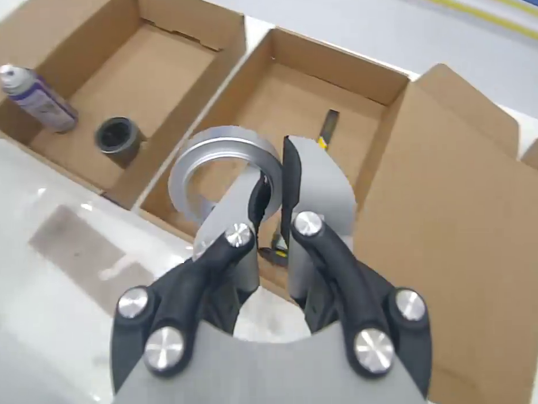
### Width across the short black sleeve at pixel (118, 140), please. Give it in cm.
5.6

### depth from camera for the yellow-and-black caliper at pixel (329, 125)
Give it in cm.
40.4

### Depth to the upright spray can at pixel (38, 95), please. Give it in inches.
12.9

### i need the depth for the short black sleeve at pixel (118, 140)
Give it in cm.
33.5

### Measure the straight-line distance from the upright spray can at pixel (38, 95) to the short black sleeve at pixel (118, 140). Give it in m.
0.118

